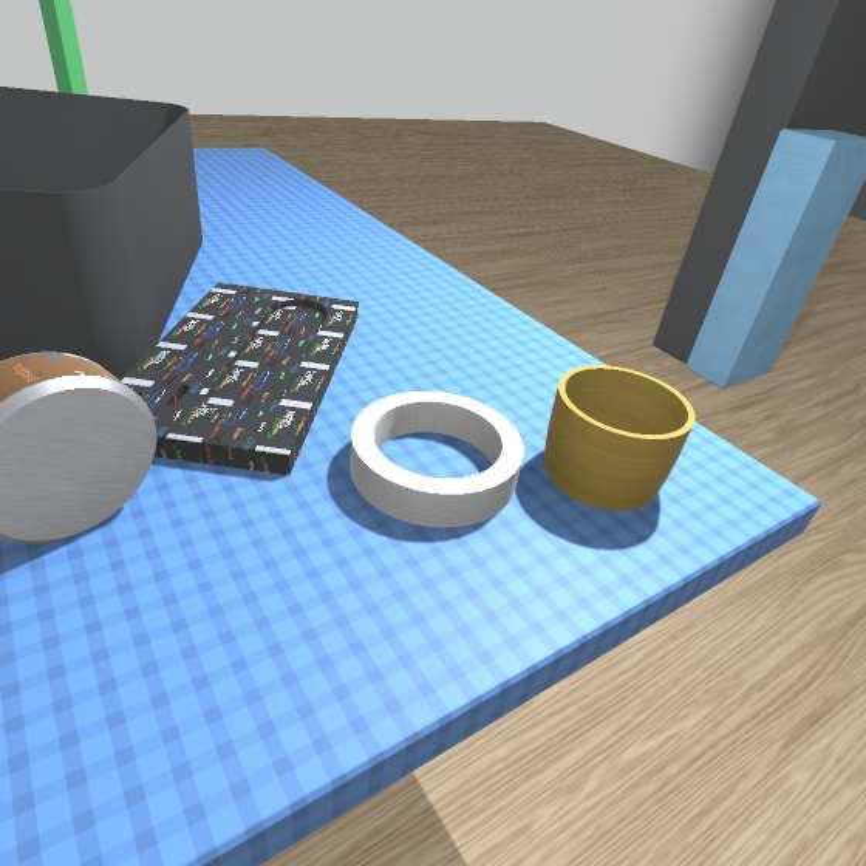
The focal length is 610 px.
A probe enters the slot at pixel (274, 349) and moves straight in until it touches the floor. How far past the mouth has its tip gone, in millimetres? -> approximately 6 mm
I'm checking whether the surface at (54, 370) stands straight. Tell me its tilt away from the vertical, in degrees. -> approximately 79 degrees
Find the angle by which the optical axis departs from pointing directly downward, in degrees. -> approximately 55 degrees
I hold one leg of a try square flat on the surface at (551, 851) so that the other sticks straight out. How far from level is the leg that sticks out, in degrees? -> approximately 90 degrees
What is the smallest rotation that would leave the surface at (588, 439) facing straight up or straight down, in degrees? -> approximately 89 degrees
